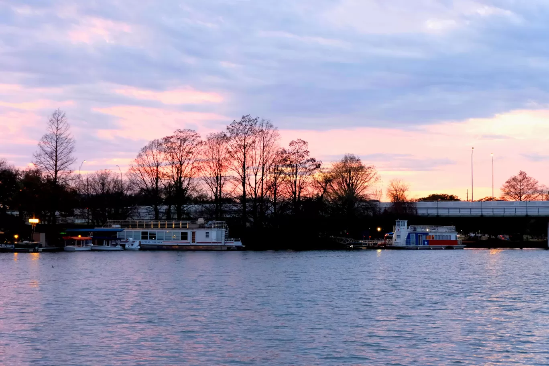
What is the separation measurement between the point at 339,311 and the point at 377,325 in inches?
208

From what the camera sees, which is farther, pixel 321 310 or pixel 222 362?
pixel 321 310

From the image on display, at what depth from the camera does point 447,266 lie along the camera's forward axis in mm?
79062

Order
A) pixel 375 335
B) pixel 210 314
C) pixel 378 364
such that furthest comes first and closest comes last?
pixel 210 314
pixel 375 335
pixel 378 364

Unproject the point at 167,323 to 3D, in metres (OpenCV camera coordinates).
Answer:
(-5.39, 7.08, 33.34)

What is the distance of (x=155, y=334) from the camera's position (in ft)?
99.9

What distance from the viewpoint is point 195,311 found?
1474 inches

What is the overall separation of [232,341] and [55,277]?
33648 millimetres

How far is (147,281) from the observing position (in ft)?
180

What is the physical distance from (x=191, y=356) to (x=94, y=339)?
547 centimetres

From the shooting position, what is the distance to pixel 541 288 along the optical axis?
51.6m

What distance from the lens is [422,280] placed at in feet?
191

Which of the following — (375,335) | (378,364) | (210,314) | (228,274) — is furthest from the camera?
(228,274)

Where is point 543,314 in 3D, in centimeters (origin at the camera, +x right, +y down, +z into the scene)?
(1507, 735, 3706)

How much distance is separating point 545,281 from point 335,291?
850 inches

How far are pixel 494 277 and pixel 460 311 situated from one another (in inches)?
1044

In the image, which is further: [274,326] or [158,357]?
[274,326]

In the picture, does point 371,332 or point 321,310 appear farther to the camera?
point 321,310

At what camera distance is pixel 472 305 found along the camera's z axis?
41094 mm

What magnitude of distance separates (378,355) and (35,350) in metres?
13.8

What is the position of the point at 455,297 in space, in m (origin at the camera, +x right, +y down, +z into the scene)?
(12.37, 7.81, 45.16)

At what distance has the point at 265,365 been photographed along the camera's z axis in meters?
24.7

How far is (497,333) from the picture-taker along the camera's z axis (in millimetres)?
31062
